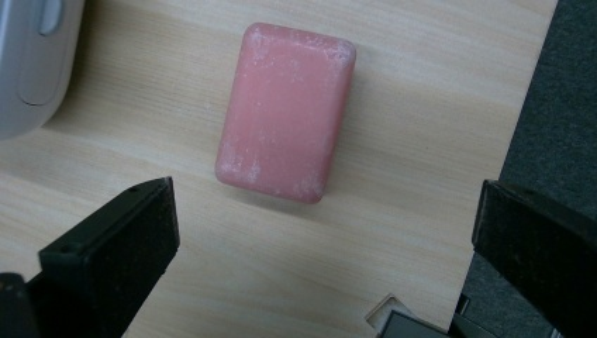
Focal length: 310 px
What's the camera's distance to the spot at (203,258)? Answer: 17.5 cm
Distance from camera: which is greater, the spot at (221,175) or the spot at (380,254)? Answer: the spot at (380,254)
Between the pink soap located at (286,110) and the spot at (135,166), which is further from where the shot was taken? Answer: the spot at (135,166)
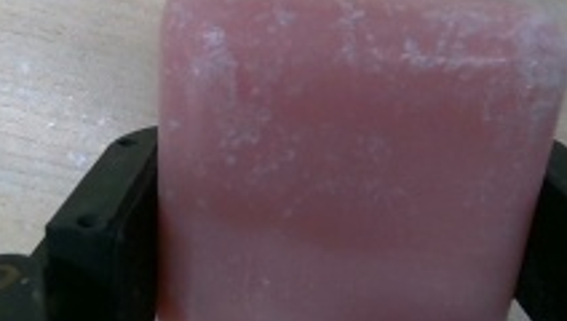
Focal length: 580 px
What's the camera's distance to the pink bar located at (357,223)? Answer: 7.4 cm
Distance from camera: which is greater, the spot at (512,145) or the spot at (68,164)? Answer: the spot at (68,164)
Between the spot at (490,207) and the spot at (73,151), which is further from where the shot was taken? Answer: the spot at (73,151)
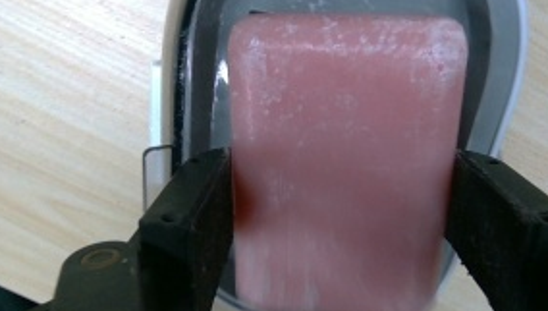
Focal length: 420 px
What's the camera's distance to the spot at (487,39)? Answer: 11.7 cm
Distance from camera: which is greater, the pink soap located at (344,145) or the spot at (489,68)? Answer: the spot at (489,68)
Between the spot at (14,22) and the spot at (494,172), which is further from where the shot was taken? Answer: the spot at (14,22)
